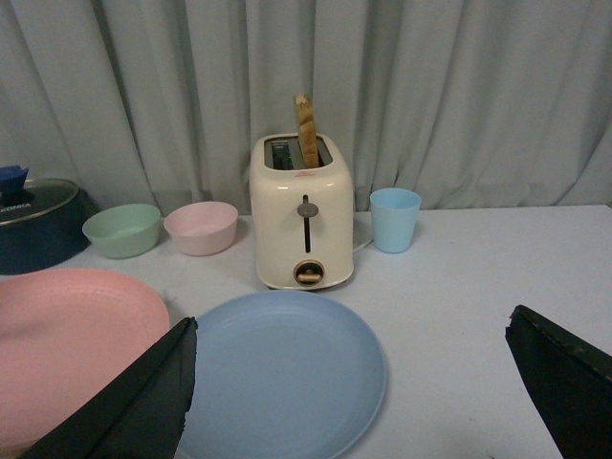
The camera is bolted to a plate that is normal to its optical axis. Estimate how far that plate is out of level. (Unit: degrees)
61 degrees.

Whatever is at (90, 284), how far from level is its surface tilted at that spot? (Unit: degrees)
55 degrees.

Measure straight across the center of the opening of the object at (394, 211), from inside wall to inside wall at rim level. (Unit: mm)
70 mm.

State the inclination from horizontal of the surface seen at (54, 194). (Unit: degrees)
4 degrees.

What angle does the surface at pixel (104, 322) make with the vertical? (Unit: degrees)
88 degrees.

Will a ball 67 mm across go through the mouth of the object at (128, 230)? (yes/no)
Yes.

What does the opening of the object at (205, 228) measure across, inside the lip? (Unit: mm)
114 mm.

